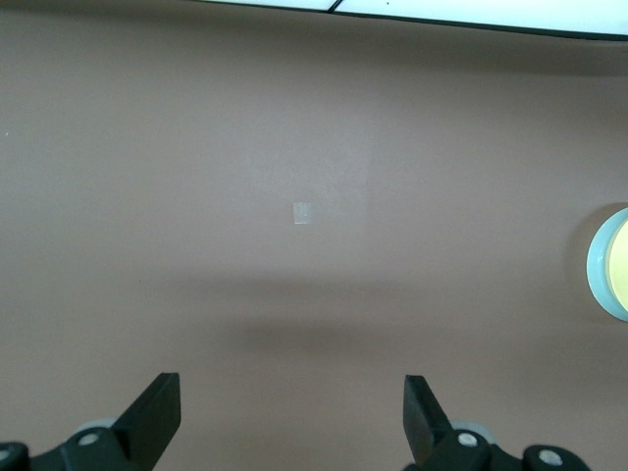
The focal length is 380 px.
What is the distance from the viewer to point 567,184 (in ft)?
1.826

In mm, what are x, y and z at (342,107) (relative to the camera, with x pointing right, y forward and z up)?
(37, 538, 188)

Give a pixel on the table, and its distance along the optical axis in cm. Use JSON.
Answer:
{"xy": [292, 408], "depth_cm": 55.9}

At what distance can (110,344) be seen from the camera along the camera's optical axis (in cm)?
54.4

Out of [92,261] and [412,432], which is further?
[92,261]

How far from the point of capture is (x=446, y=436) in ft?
0.359

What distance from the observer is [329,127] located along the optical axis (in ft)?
1.768

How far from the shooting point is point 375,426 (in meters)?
0.565

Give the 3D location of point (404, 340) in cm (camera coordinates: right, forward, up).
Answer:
(12.9, 56.0, -14.9)

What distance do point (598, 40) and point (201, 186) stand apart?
0.609 m

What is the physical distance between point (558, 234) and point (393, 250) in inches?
9.80

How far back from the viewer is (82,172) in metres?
0.530

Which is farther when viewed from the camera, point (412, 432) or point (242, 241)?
point (242, 241)

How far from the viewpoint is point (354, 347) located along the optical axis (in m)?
0.557

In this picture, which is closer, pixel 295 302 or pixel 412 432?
pixel 412 432

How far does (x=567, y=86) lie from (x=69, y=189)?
0.730 meters

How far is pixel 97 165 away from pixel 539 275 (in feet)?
2.162

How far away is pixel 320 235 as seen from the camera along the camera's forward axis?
1.795 ft
